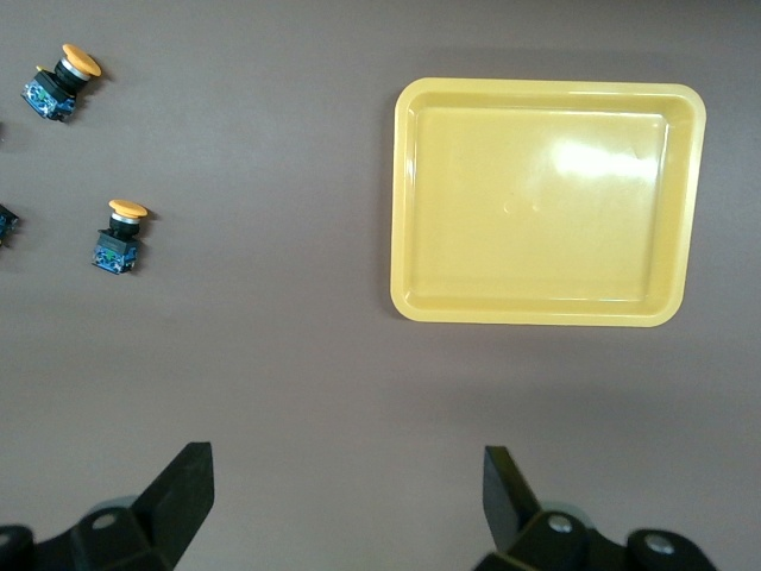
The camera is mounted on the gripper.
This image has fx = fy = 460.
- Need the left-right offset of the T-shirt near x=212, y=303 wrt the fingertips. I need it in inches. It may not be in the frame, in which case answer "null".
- null
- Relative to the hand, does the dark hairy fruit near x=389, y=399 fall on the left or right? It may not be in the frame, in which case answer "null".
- null
